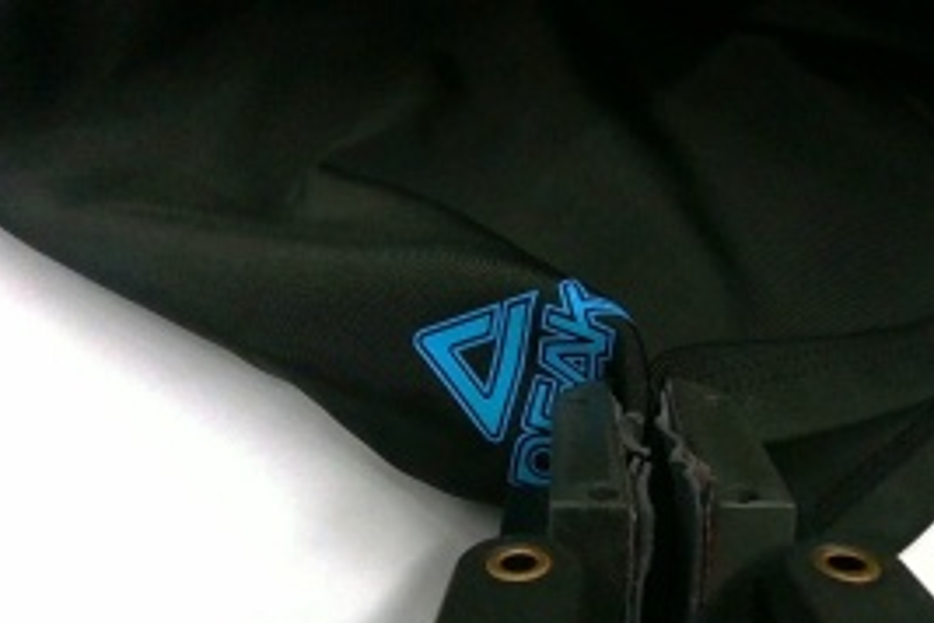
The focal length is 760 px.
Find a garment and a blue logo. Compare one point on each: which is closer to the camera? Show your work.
Garment: pixel (837, 208), depth: about 17.2 cm
Blue logo: pixel (477, 344), depth: about 12.5 cm
Comparison: 12.5 < 17.2
Answer: blue logo
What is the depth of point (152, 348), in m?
0.153
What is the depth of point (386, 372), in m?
0.129
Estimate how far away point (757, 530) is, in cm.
7.8
